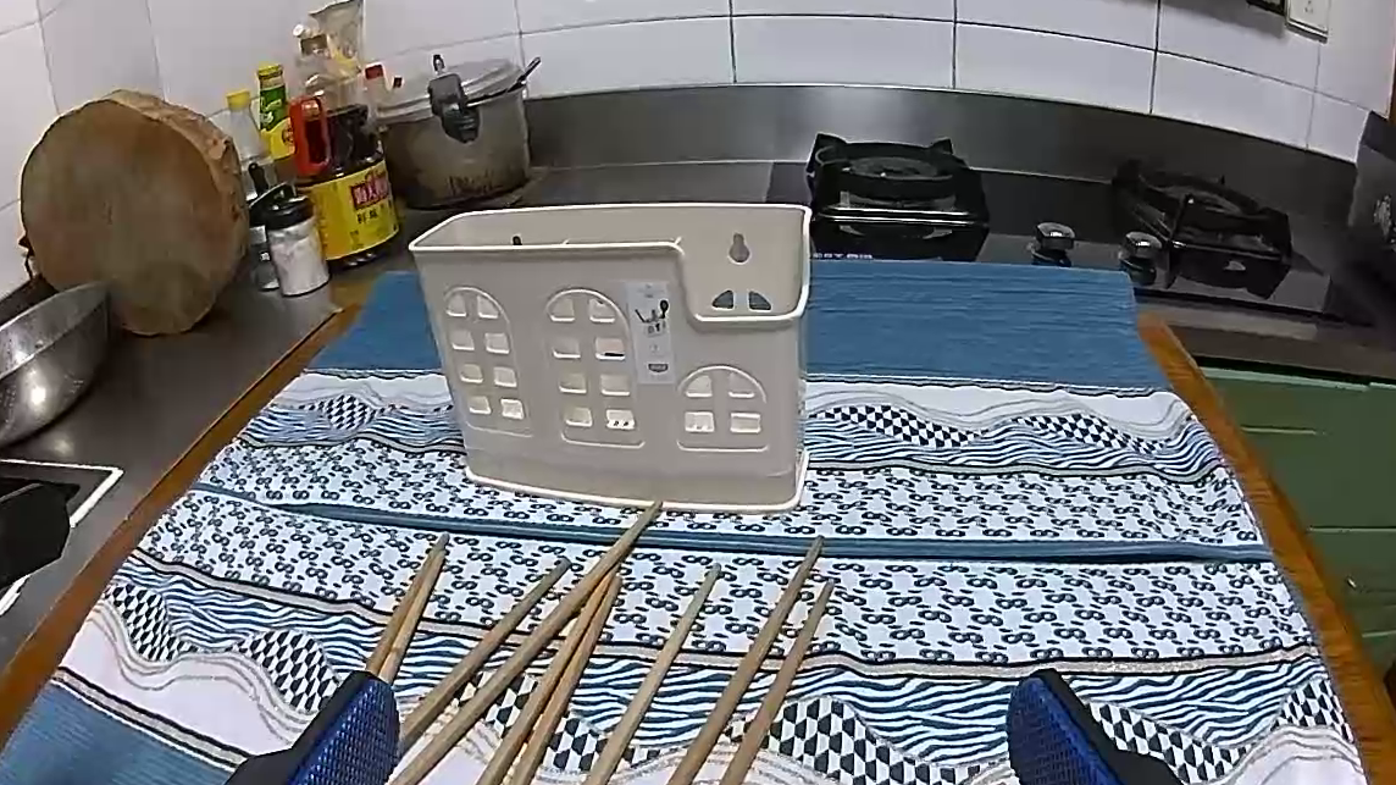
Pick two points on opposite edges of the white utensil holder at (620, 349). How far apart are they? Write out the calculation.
Physical span ≈ 15.6 cm
Edges: (604, 501), (611, 206)
Span in the image = sqrt((611 - 604)^2 + (501 - 206)^2) = 295 px
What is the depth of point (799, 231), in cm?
35.0
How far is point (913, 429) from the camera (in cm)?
43.8
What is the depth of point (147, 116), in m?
0.567
